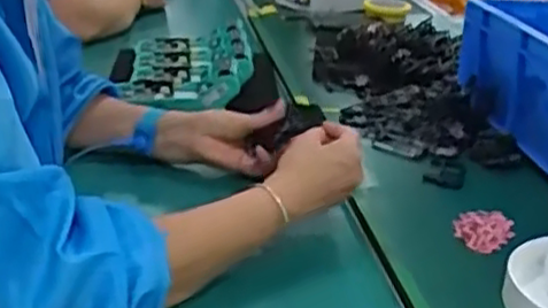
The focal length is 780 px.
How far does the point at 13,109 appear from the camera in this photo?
0.56m

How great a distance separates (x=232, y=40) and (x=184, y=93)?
10.3 cm

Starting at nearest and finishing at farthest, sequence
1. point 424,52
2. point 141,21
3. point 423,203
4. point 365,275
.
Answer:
point 365,275
point 423,203
point 424,52
point 141,21

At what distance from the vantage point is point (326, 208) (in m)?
0.75

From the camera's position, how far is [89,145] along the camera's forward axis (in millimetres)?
883

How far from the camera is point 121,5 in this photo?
1280 mm

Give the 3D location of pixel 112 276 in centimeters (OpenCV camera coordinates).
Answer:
(-11.5, 8.7, 57.0)

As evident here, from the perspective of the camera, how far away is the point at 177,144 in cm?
85.4

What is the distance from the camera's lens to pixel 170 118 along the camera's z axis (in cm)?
86.5

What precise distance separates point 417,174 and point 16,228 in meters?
0.47

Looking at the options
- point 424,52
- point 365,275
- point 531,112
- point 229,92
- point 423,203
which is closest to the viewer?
point 365,275

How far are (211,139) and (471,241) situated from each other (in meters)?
0.30

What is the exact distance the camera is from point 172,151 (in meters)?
0.86

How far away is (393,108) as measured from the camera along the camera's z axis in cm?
99.7

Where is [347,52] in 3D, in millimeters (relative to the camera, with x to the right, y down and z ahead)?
(109, -151, 1159)

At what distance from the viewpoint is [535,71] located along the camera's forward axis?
2.817 ft

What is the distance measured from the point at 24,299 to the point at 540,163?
1.868 ft

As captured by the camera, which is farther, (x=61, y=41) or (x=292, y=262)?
(x=61, y=41)

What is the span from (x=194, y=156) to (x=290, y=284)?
0.747 feet

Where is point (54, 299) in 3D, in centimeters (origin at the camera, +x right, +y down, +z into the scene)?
(-15.7, 10.5, 57.8)

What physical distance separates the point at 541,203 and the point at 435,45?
0.41 m

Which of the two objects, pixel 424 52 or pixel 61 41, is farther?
pixel 424 52
